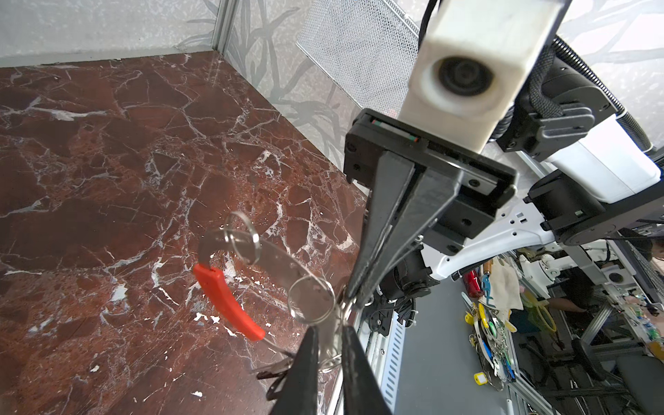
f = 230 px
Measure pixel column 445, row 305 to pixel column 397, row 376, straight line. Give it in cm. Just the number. 29.5
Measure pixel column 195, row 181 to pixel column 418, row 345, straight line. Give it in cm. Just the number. 58.4
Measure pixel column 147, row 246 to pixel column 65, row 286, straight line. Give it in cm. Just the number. 8.8
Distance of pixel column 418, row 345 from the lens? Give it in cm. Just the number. 53.9
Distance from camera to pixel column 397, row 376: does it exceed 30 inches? no
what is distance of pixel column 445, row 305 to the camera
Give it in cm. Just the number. 67.7
